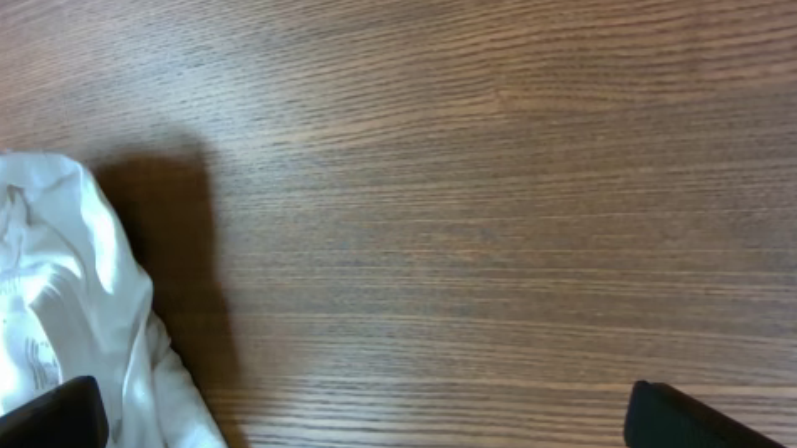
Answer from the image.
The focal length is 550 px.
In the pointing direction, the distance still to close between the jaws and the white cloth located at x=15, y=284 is 13.6 cm.
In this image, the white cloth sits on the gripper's left.
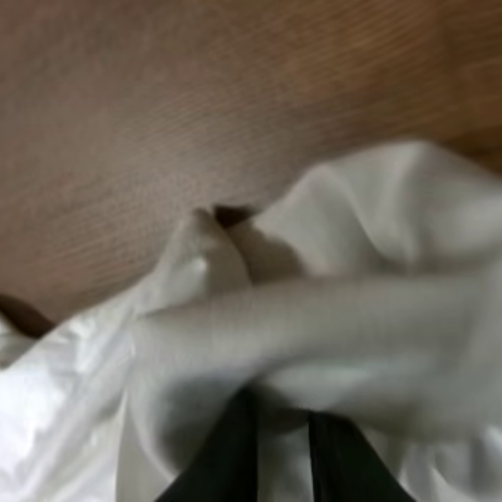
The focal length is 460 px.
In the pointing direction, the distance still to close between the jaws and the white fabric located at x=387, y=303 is 1.3 cm.
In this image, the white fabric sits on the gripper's right.
